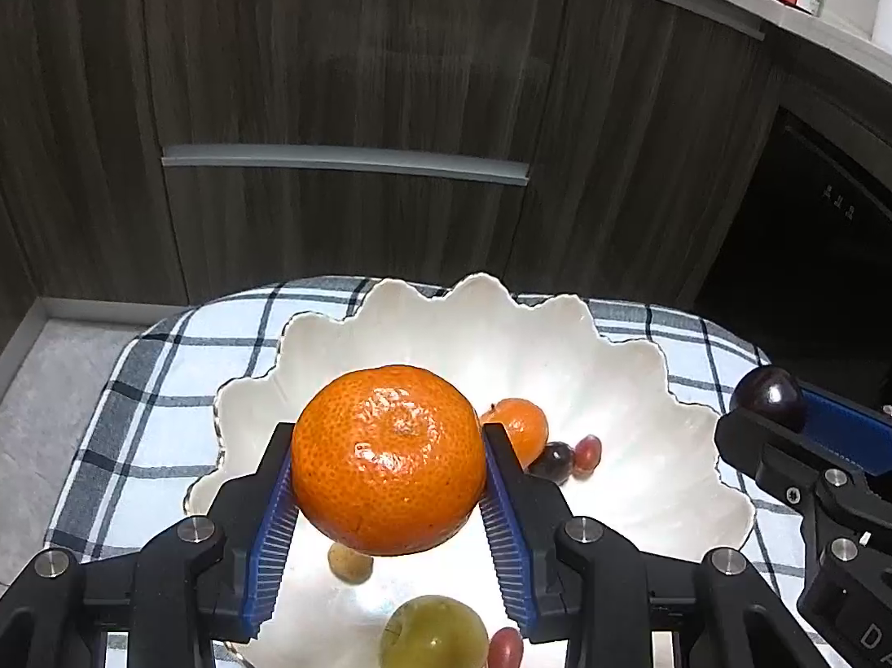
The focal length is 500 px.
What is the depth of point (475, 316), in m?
0.32
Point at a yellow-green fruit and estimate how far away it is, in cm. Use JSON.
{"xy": [432, 642], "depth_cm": 17.1}
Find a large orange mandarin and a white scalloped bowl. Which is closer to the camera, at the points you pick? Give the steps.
Large orange mandarin: at (387, 451), depth: about 9.5 cm
White scalloped bowl: at (654, 487), depth: about 26.0 cm
Compare the depths: 9.5 < 26.0
Closer to the camera: large orange mandarin
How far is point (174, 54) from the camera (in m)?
0.61
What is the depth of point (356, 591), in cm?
22.4
